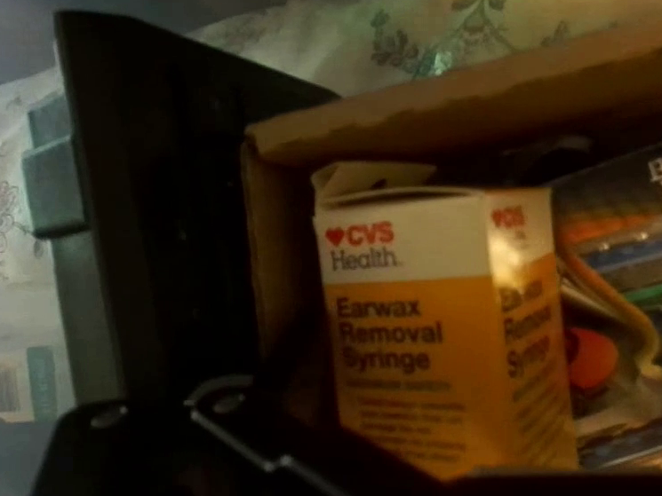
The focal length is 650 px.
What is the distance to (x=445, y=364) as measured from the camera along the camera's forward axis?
5.15 inches

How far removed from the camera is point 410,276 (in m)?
0.132

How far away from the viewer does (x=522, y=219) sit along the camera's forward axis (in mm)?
140

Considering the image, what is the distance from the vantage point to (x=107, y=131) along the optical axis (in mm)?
127

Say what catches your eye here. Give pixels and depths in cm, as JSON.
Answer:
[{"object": "black upright slab", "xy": [158, 210], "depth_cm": 13.3}, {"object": "small open carton", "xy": [256, 238], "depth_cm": 14.7}, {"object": "yellow-and-white syringe box", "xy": [416, 326], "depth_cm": 13.3}]

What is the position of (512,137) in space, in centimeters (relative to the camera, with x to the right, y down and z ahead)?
(4.2, -2.6, 14.9)

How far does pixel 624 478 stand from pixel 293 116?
8.9cm

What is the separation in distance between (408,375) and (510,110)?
0.058 meters

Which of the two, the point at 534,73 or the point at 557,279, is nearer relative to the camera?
the point at 534,73

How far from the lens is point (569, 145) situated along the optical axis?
15.2cm

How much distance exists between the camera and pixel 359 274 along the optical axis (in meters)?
0.138

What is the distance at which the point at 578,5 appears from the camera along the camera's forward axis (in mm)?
209

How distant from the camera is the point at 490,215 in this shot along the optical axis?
0.417 ft

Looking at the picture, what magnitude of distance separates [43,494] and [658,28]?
0.391 feet

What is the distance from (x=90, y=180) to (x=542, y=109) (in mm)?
90

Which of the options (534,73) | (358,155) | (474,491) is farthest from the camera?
(358,155)

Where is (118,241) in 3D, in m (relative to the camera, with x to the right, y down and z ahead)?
(-0.040, -0.001, 0.126)

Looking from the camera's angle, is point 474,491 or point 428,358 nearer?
point 474,491
